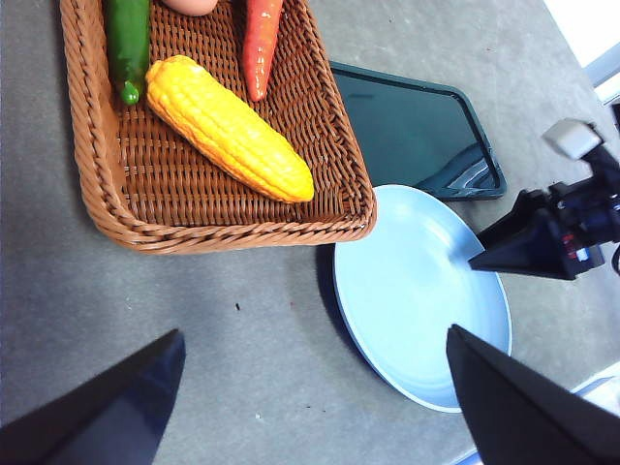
[request] I'm wondering whether the corn is less wide than 8 cm. Answer in JSON.
[reply] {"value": true}
[request] Measure longest side of the corn. Measure in centimetres. Answer in JSON.
[reply] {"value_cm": 14}
